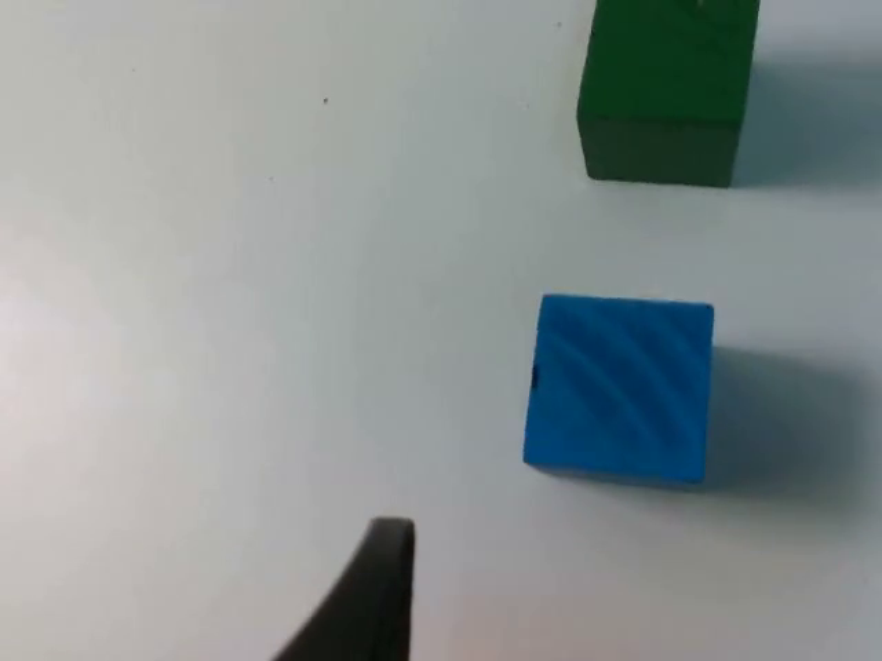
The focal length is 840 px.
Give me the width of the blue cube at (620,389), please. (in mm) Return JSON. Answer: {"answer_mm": 49}
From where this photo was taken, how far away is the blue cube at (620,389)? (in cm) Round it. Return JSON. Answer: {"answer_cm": 24}
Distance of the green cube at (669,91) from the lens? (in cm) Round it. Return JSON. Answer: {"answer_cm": 25}
